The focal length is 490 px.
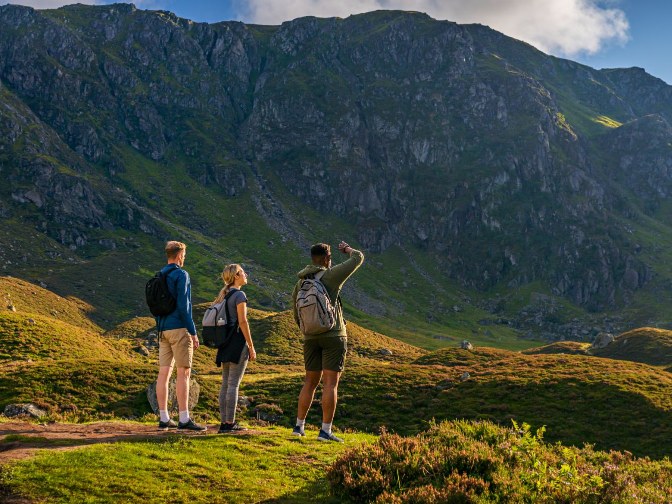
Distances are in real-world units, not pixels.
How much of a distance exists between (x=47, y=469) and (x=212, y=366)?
5243 centimetres

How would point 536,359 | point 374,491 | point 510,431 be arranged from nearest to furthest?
point 374,491
point 510,431
point 536,359

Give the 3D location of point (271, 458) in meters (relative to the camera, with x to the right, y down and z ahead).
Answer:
(-1.55, 4.95, 11.62)

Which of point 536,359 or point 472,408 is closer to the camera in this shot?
point 472,408

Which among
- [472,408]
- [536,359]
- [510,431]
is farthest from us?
[536,359]

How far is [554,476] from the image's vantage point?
949 cm

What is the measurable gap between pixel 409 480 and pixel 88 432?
381 inches

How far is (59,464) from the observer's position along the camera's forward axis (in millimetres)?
9039

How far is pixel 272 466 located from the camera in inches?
432

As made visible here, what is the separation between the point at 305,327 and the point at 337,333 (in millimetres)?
884

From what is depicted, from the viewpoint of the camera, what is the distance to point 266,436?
13.8 m

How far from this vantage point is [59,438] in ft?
41.1

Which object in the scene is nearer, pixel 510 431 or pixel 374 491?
pixel 374 491

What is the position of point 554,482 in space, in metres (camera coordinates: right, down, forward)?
(4.19, 4.45, 9.27)

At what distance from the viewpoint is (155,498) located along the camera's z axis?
317 inches

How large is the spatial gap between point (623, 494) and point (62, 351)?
53.6 metres

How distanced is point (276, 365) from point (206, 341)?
5470 cm

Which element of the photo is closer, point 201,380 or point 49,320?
point 201,380

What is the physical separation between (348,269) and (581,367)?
142 feet

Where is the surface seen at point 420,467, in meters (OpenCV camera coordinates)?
(1.73, 4.40, 9.86)

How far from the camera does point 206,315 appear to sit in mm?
12794

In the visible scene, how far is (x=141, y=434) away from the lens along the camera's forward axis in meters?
13.4

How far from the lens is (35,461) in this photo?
29.4 feet
